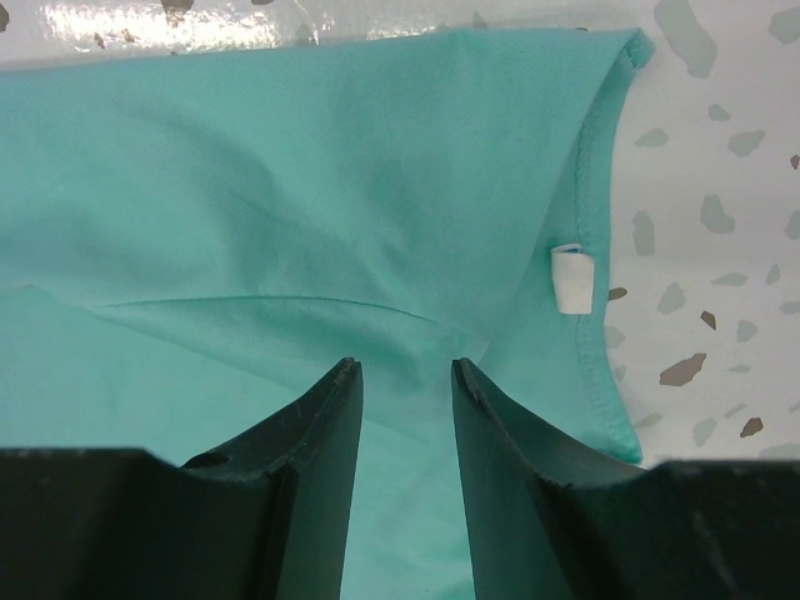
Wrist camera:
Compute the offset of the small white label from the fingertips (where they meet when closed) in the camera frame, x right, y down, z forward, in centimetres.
(6.9, -3.4, 5.3)

